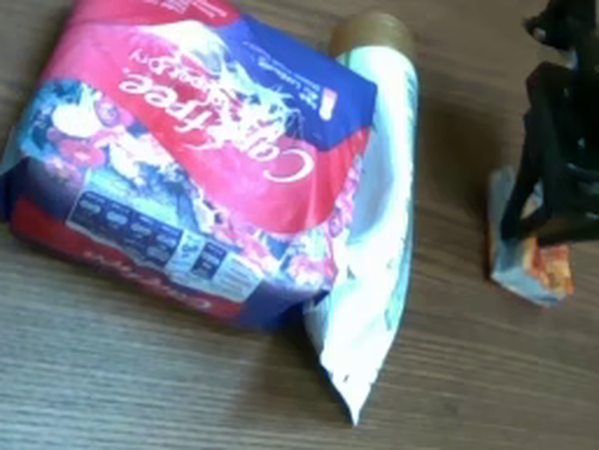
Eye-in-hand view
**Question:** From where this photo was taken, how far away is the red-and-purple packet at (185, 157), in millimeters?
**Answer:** 290 mm

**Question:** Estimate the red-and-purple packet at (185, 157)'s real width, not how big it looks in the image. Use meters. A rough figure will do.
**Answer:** 0.13 m

